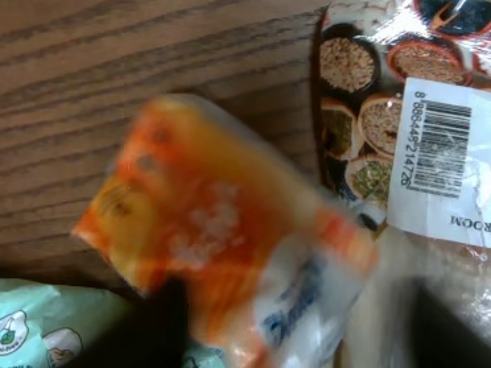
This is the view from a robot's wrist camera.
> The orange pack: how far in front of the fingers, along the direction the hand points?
1.1 centimetres
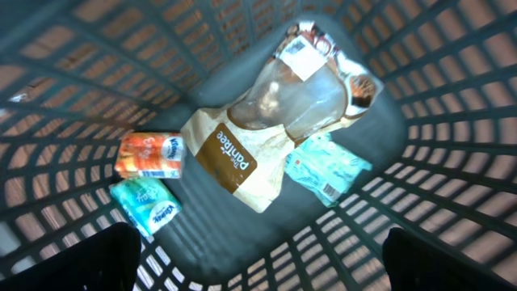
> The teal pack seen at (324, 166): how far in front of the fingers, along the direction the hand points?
21.3 centimetres
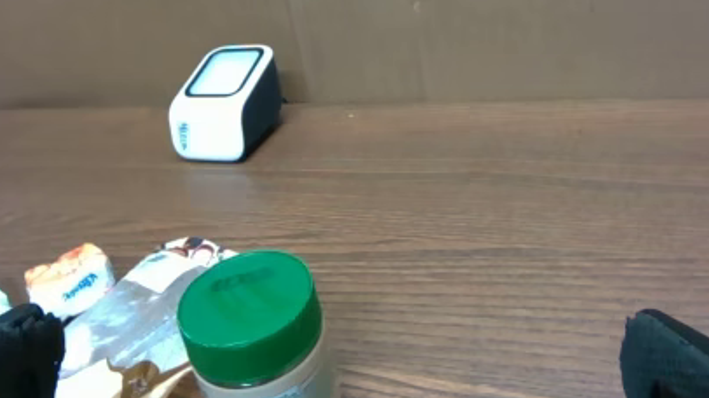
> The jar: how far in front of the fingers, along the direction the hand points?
12.5 centimetres
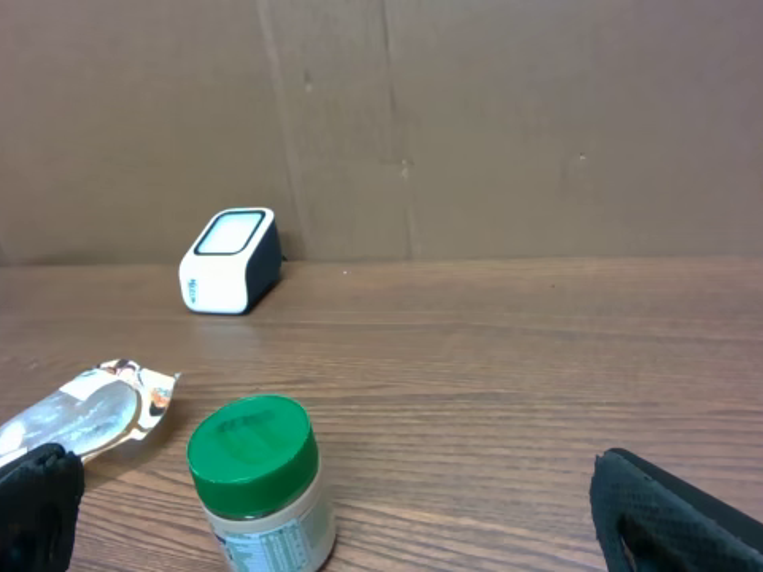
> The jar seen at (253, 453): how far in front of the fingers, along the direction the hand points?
12.5 centimetres
